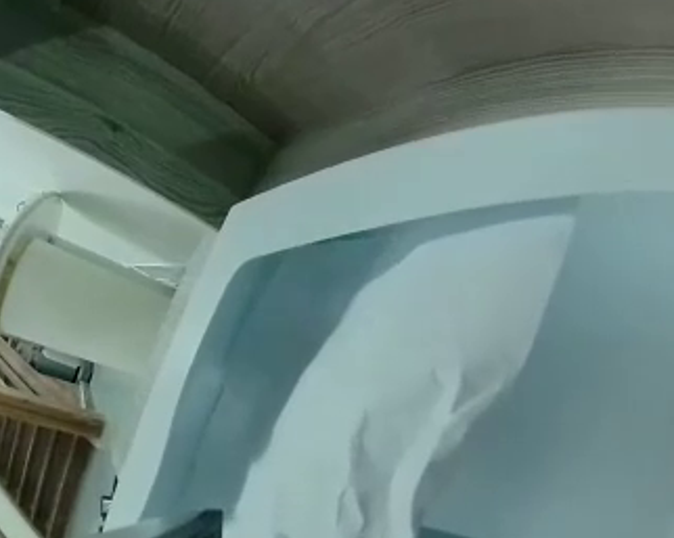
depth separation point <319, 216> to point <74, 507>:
119.7 cm.
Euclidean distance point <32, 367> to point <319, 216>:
319.0 cm.
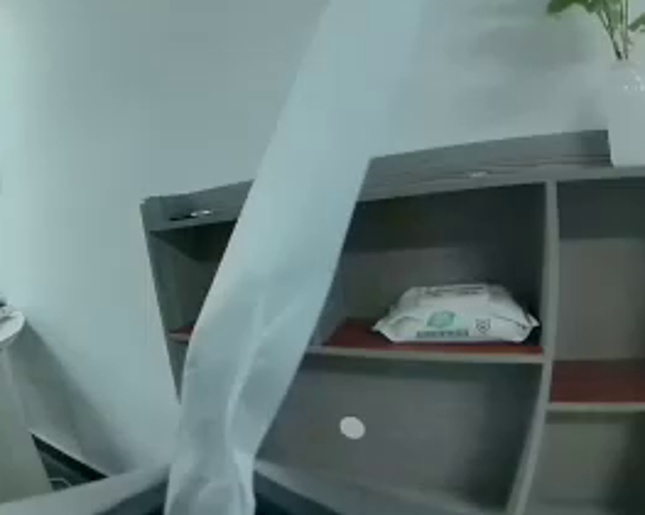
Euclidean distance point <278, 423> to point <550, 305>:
57.4 cm.
